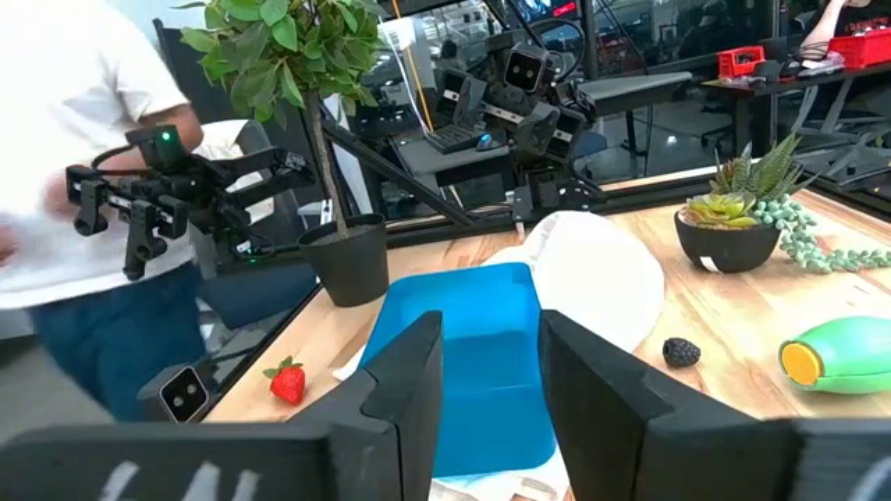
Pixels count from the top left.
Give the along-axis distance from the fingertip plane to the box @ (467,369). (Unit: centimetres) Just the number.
23.2

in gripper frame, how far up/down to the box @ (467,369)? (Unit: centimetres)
17.5 down

